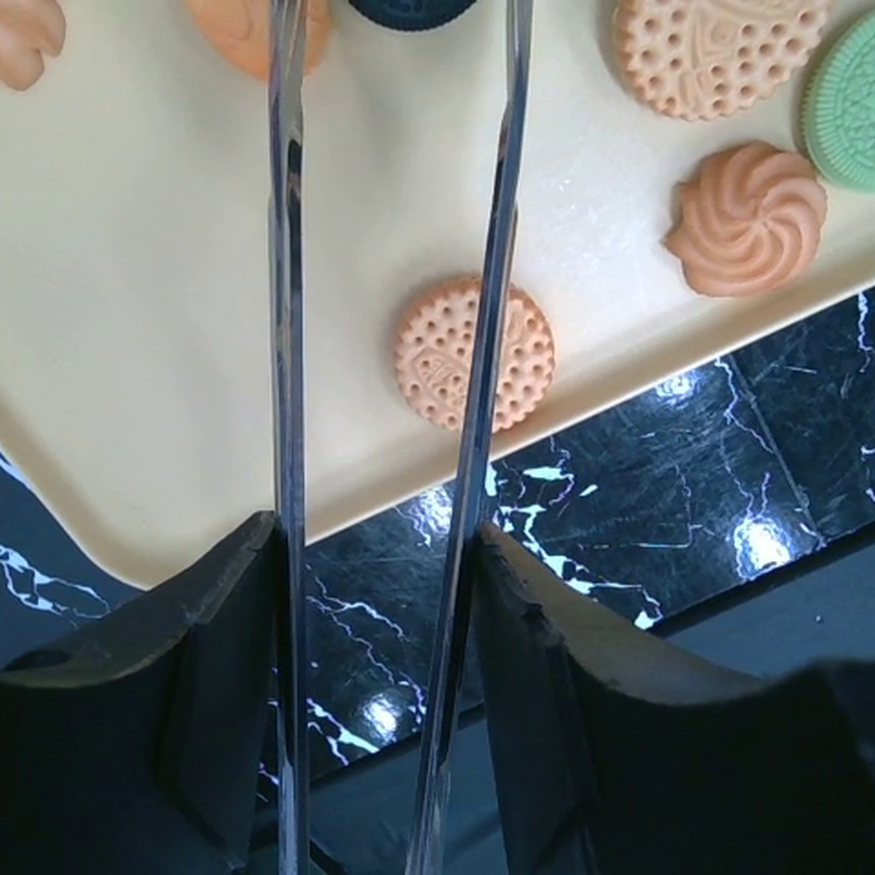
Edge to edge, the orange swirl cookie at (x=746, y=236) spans 3.7 cm.
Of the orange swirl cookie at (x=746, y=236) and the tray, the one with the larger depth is the tray.
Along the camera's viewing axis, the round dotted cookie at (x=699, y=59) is 17.1 cm out.
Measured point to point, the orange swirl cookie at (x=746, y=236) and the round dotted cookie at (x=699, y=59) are 4.6 cm apart.
